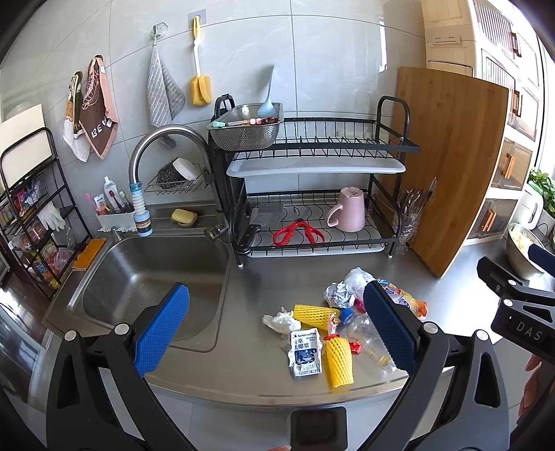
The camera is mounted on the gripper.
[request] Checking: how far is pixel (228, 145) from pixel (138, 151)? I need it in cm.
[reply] Roughly 23.3 centimeters.
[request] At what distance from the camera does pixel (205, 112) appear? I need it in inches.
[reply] Roughly 20.7 inches.
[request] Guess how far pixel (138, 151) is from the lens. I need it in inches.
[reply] Roughly 14.4 inches.
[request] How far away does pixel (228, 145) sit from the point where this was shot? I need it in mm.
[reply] Roughly 303 millimeters.
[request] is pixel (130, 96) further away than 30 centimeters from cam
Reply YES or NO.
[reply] YES.
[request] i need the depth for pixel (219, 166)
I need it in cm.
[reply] Roughly 41.2 centimeters.
